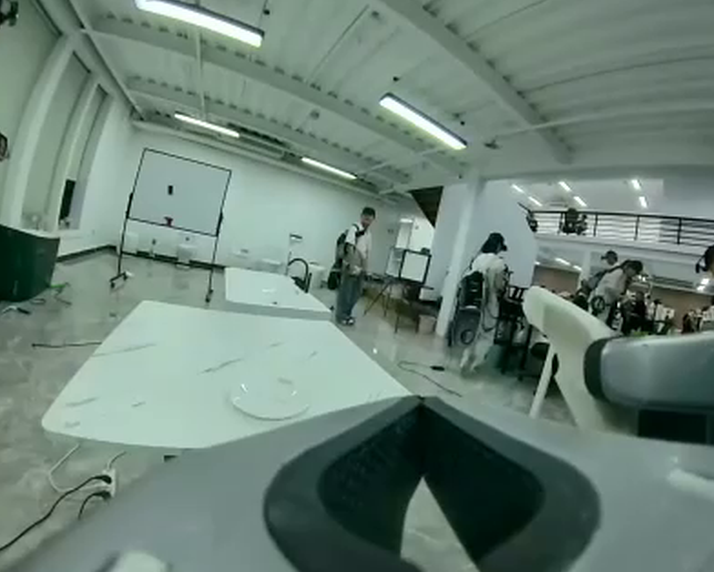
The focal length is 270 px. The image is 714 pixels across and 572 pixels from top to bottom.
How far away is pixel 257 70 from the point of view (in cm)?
267.3

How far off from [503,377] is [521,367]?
485 mm

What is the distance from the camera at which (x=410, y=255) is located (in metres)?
3.819

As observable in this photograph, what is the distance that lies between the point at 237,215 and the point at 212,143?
145.8 centimetres

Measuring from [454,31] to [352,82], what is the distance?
146.2 cm

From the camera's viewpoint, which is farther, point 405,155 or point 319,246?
point 319,246

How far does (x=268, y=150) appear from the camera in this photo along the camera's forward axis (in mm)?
4859

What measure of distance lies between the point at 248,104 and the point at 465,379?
499.5cm

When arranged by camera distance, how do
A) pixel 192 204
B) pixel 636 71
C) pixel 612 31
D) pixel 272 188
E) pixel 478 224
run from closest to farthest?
1. pixel 612 31
2. pixel 636 71
3. pixel 192 204
4. pixel 478 224
5. pixel 272 188

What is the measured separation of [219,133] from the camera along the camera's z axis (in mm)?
4585

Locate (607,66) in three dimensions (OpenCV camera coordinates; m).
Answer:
(1.815, -1.666, 1.125)

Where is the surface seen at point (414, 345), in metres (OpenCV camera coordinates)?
(0.713, 0.769, 3.435)

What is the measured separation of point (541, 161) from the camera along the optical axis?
276.1cm

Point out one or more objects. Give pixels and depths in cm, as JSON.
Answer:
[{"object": "plate", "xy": [270, 398], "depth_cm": 54.3}]

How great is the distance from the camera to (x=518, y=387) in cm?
246.7

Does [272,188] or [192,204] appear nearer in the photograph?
[192,204]

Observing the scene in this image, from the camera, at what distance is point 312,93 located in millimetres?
2984

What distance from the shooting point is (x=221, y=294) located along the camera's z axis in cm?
398.3
